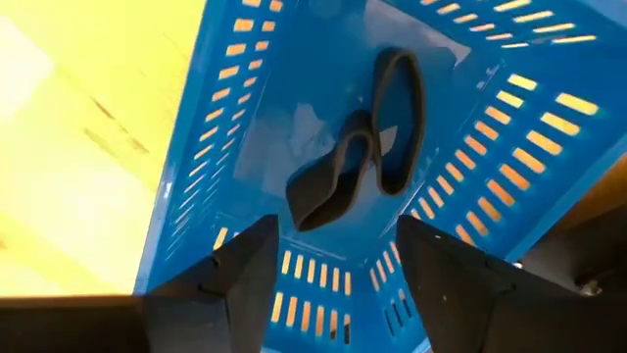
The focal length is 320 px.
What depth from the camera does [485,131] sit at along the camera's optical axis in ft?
0.420

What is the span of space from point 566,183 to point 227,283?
0.099m

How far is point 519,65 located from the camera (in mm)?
119

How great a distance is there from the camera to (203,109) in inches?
3.47

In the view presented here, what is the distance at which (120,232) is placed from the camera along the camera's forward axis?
0.586ft

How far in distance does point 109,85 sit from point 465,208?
16.0 cm

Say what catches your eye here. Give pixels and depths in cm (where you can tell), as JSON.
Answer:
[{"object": "blue bin", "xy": [490, 109], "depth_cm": 12.9}, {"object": "black band", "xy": [377, 147]}]

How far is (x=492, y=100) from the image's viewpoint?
0.129 m

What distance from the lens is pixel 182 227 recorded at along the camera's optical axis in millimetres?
124

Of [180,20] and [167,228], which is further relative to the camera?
[180,20]

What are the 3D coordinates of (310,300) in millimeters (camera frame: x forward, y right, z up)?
(154, -1, -61)

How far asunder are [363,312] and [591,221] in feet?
0.360

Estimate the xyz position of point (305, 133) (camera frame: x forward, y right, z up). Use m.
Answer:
(0.144, -0.003, 0.019)

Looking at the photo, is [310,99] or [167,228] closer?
[167,228]

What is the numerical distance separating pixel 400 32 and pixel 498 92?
0.152ft

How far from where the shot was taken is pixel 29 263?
0.192m

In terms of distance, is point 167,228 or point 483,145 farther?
point 483,145

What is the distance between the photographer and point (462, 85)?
131mm
